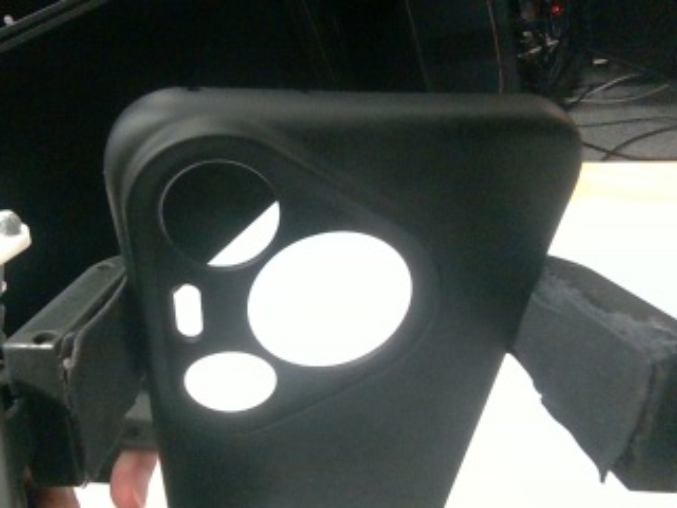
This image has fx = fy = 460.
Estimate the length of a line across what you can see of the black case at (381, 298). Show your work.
True span ≈ 7.0 cm
Edge pixels: (138, 298), (527, 298)
Span in pixels = 527 − 138 = 389 px
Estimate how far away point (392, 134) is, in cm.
7.0
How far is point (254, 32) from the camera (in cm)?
130.2
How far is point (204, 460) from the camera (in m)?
0.095
